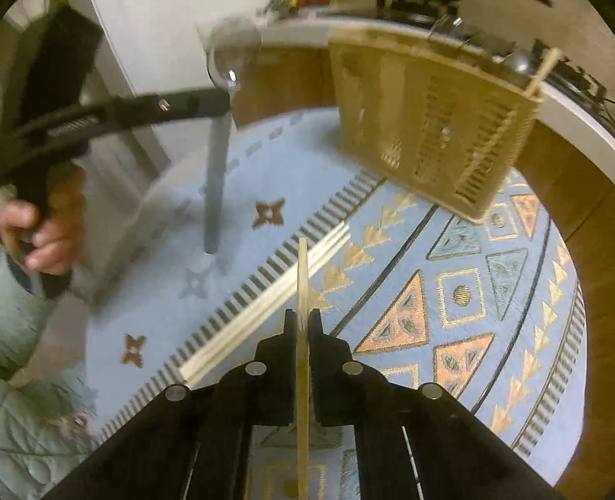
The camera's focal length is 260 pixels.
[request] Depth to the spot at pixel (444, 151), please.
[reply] approximately 18.7 cm
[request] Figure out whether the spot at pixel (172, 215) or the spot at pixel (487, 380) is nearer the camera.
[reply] the spot at pixel (487, 380)
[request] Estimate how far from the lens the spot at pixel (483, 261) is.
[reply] approximately 18.9 cm
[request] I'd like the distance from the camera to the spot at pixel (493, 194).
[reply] approximately 18.3 cm
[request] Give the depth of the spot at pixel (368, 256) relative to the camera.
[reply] approximately 21.0 cm
